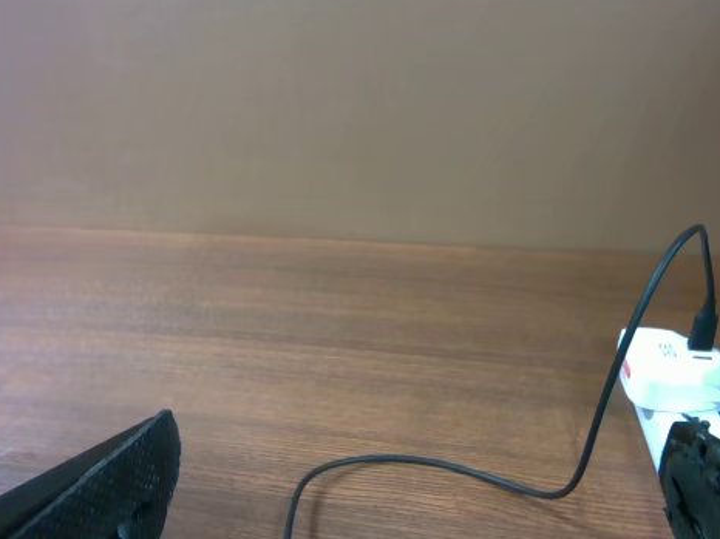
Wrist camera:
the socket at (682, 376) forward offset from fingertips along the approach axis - 19 centimeters
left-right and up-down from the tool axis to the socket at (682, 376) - 17 centimeters to the right and 13 centimeters down
